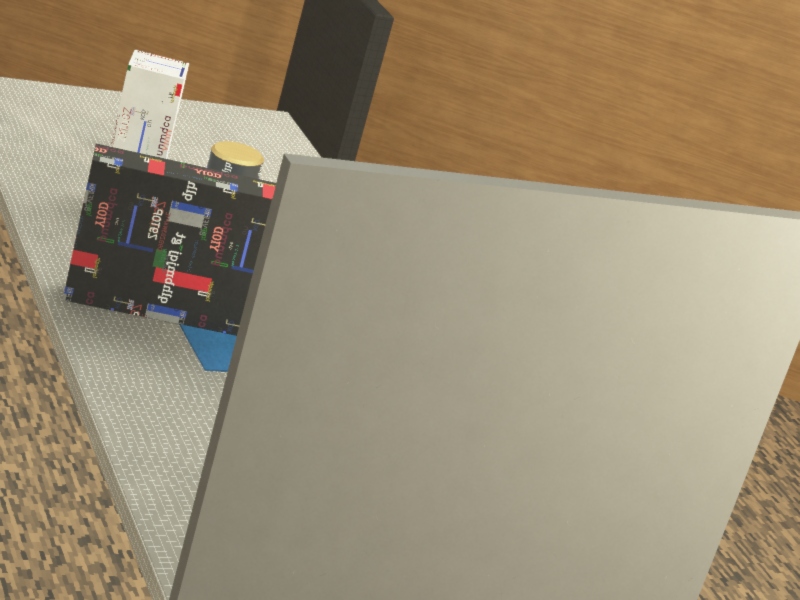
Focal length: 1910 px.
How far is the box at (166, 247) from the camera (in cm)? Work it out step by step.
Actual size ≈ 19.7 cm
Edge pixels: (152, 318), (185, 163)
Size in the image = √((185 - 152)² + (318 - 163)²) = 158 px
Depth = focal length × actual size / size in the image = 1910 × 19.7 / 158 = 238.1 cm
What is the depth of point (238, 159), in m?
2.592
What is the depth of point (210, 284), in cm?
233.0
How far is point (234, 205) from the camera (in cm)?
228.8
